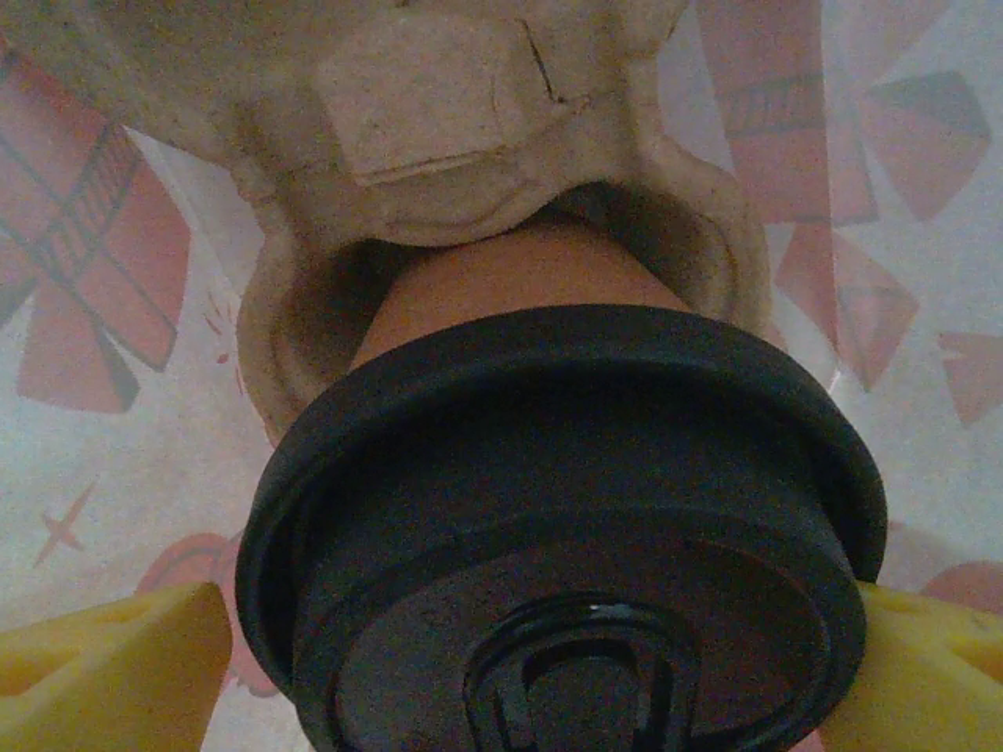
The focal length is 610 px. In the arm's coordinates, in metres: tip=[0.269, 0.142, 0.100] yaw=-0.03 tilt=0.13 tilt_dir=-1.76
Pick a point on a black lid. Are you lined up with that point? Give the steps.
Black lid: pixel (549, 517)
Where the gripper would land: (510, 608)
Offset right in the image ≈ 0.004 m
Offset up in the image ≈ 0.036 m
Image right, in the arm's axes = (cos(yaw), sin(yaw)) = (cos(-0.03), sin(-0.03)) = (1.000, -0.030)
Image up, in the arm's axes = (-sin(yaw), cos(yaw)) = (0.030, 1.000)
Move = offset right * image right + offset up * image up = 0.004 * (1.000, -0.030) + 0.036 * (0.030, 1.000) = (0.005, 0.036) m
New position = tip + move = (0.269, 0.142) + (0.005, 0.036) = (0.274, 0.178) m
Length of the move = sqrt(0.005^2 + 0.036^2) = 0.036 m
Lined up (within 0.02 m)? 0.036 >= 0.02, so no
